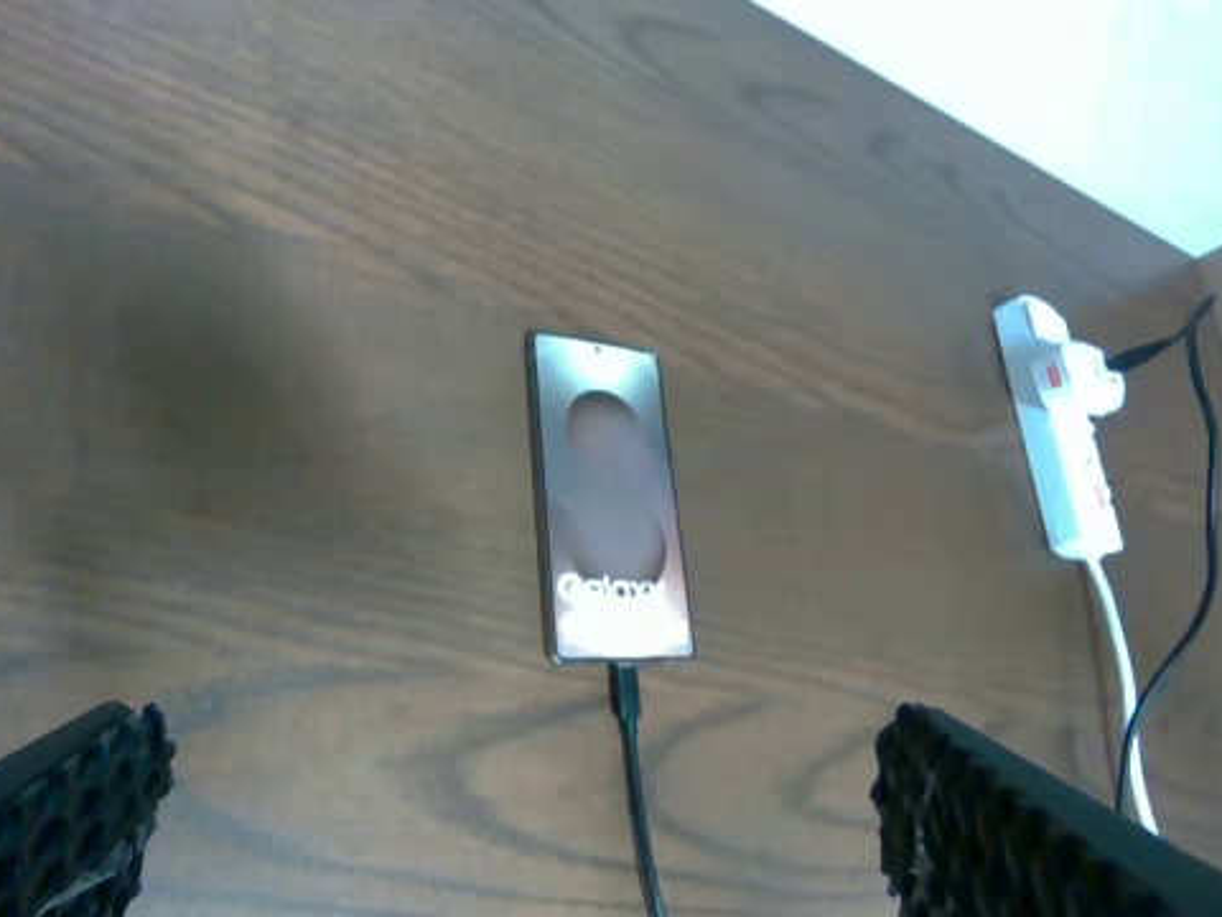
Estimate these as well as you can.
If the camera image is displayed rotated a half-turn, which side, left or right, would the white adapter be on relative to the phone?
Left.
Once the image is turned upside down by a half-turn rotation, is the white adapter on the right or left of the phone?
Left.
